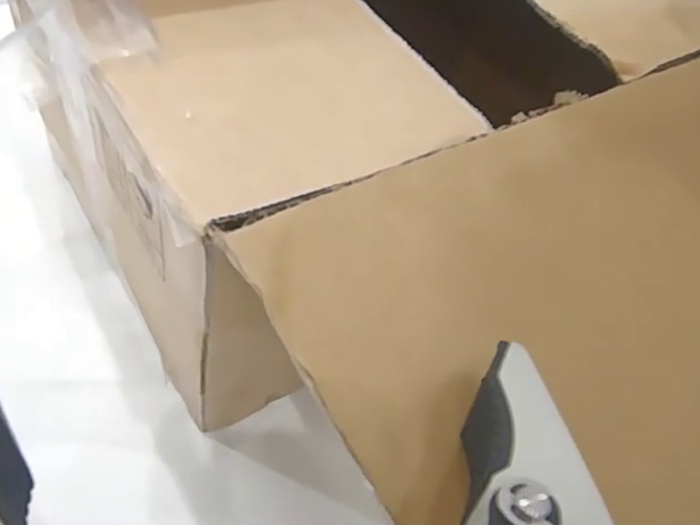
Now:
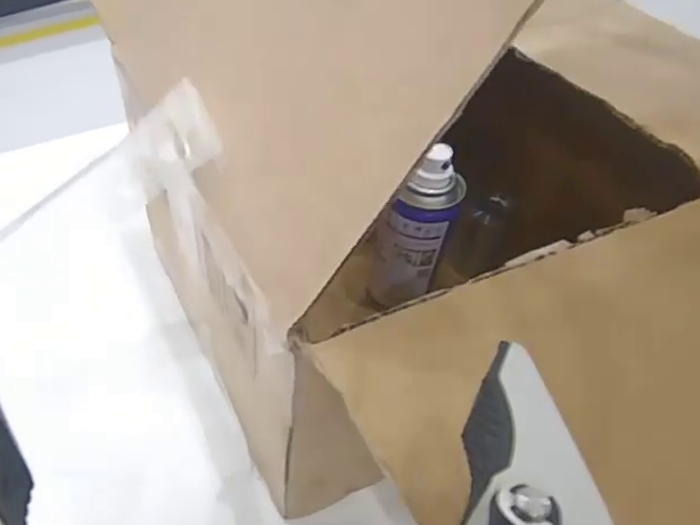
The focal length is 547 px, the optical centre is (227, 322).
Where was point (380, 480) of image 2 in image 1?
[300, 387]
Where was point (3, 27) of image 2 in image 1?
out of view
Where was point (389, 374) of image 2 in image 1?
[311, 264]
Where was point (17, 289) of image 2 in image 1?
out of view
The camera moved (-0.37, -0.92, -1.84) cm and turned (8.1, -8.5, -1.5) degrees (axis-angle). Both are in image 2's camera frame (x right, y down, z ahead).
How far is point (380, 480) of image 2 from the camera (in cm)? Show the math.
Same point in image 1: (300, 387)
Lens distortion: small
With the camera's turn undone = (300, 387) rotated by (-8.1, 8.5, 1.5) degrees = (385, 474)
Shift in y = 474 - 480 = -6 px, too small to triangulate
Depth by eye ≈ 30.4 cm
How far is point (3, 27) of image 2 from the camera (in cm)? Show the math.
Same point in image 1: out of view, so can't triangulate
Depth by eye ≈ 218.1 cm
